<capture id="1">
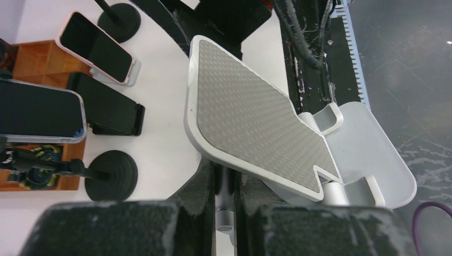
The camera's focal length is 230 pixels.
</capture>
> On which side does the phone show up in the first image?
left
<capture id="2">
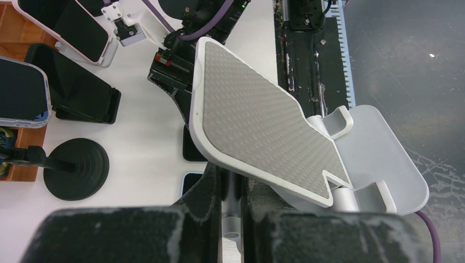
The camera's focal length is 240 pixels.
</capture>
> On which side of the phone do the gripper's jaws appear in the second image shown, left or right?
right
